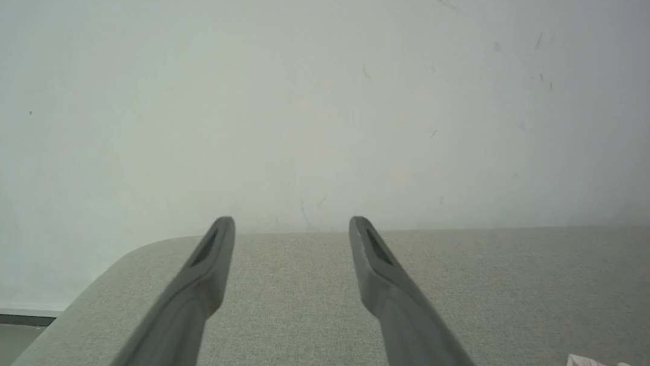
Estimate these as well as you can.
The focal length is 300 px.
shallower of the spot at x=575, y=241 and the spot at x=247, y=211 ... The spot at x=575, y=241
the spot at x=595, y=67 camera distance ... 48.1 centimeters
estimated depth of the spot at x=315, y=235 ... 45.6 centimeters
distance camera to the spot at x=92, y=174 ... 57.0 centimeters
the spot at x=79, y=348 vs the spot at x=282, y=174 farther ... The spot at x=282, y=174
